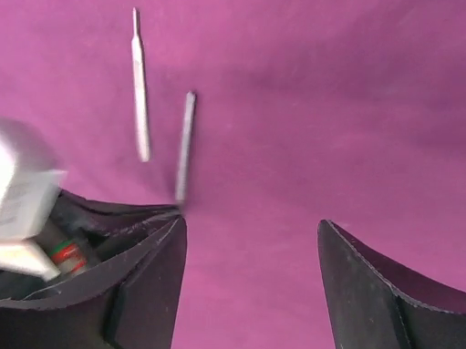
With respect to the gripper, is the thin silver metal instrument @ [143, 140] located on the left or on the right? left
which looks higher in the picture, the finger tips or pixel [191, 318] the finger tips
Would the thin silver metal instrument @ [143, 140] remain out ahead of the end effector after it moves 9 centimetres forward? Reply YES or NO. YES
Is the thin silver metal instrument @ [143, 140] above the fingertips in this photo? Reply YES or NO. YES
